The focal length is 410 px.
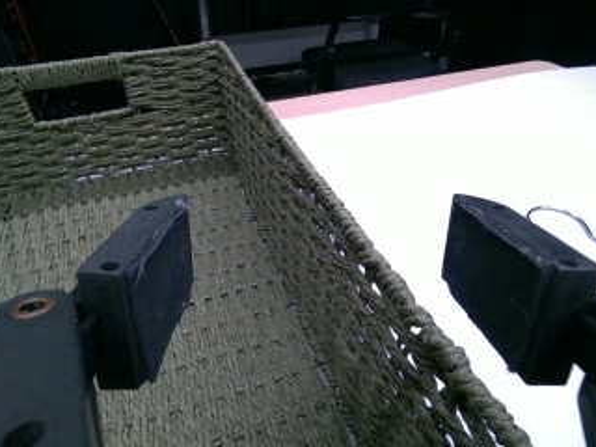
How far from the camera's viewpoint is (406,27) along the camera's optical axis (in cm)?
176.7

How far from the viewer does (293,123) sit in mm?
496

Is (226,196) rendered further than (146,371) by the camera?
Yes

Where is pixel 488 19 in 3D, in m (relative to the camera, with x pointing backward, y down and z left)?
(-1.386, -0.701, -0.656)

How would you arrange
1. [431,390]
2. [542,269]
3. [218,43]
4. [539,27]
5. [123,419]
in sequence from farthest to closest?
[539,27], [218,43], [123,419], [431,390], [542,269]

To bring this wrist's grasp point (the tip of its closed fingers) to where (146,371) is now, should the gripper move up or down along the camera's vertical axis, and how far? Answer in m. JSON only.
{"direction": "down", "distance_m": 0.033}

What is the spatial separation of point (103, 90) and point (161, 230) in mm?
2122

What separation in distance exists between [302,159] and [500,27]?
1468 millimetres

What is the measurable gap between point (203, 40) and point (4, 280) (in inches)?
58.42

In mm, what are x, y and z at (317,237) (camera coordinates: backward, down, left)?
(-204, 7, -10)

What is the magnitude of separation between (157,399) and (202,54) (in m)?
0.28

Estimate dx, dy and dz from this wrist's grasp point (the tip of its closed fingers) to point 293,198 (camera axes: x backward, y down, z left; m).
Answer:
(-0.121, -0.010, 0.006)

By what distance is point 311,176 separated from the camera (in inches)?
7.72

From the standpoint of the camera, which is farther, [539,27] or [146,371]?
[539,27]

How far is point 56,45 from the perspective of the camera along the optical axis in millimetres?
1681

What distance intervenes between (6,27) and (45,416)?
2.06 m

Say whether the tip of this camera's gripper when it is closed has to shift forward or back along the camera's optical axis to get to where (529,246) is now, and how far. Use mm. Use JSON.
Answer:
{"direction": "back", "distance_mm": 29}

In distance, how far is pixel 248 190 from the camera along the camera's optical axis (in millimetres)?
359

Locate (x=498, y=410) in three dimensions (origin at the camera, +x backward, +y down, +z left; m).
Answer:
(-0.108, 0.050, -0.054)

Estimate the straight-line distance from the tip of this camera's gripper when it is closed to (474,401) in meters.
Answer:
0.07

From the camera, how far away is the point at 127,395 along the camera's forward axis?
9.02 inches

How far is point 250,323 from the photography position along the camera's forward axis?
0.877 feet

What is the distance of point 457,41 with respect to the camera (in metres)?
1.37

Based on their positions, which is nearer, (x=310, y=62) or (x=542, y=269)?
(x=542, y=269)

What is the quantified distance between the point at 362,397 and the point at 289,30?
184.8 cm

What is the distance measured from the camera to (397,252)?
12.79 inches

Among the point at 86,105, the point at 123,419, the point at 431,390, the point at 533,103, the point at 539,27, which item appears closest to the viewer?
the point at 431,390
